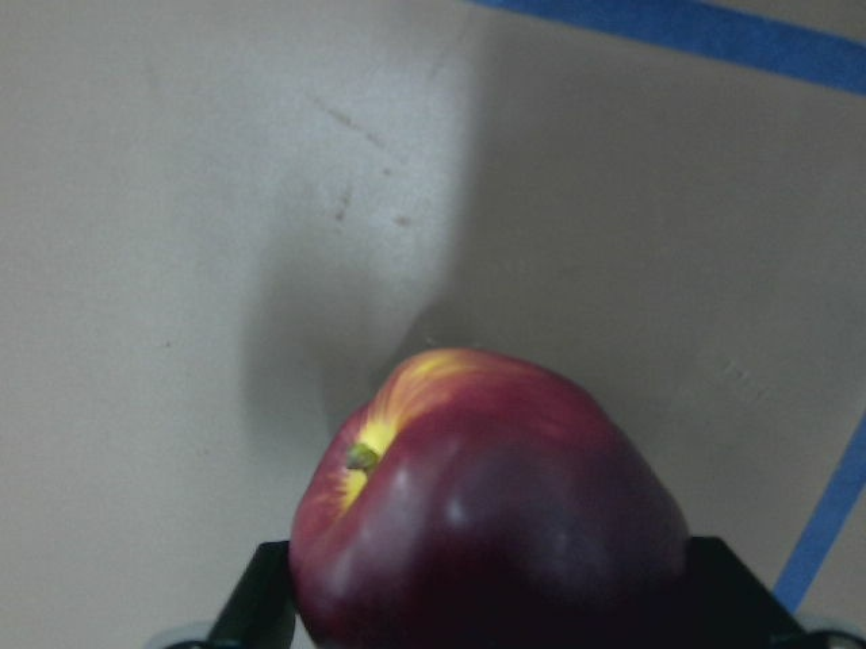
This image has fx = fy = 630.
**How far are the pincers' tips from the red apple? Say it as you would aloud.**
Five centimetres.

